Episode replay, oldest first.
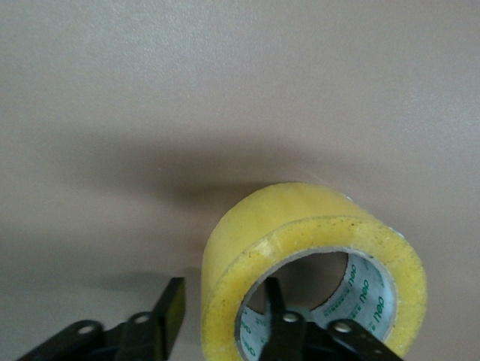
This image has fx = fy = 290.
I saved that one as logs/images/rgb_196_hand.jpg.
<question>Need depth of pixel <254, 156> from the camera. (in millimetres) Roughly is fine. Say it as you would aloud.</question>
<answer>one hundred fifty-four millimetres</answer>
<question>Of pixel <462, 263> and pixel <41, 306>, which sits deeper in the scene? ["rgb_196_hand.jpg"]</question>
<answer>pixel <462, 263></answer>
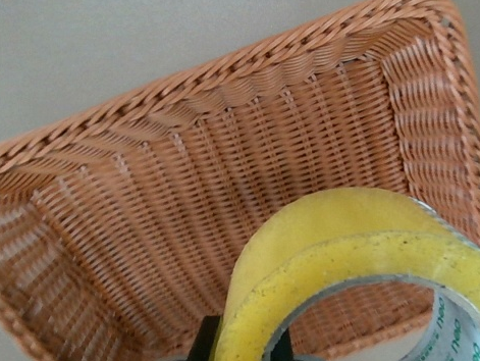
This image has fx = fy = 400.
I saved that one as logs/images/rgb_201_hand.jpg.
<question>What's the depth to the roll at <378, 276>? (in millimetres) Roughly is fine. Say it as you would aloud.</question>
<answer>one hundred seventeen millimetres</answer>
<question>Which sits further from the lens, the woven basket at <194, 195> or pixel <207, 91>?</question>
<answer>the woven basket at <194, 195></answer>
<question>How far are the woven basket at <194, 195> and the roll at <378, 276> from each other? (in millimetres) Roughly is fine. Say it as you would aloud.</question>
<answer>two hundred eight millimetres</answer>
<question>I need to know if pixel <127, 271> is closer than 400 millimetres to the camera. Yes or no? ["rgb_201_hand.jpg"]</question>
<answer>yes</answer>
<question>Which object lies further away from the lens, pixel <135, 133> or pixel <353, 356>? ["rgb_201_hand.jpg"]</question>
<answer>pixel <353, 356></answer>
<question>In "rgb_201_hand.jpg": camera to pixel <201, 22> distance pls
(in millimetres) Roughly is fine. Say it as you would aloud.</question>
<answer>two hundred sixty-eight millimetres</answer>
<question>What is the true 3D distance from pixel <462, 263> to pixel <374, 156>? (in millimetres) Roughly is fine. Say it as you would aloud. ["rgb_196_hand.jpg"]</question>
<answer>one hundred seven millimetres</answer>
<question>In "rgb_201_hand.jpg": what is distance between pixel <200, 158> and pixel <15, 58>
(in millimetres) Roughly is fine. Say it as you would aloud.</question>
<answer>one hundred thirty-seven millimetres</answer>
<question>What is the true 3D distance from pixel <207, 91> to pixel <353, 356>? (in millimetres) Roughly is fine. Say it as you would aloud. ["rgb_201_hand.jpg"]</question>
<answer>two hundred ninety-three millimetres</answer>
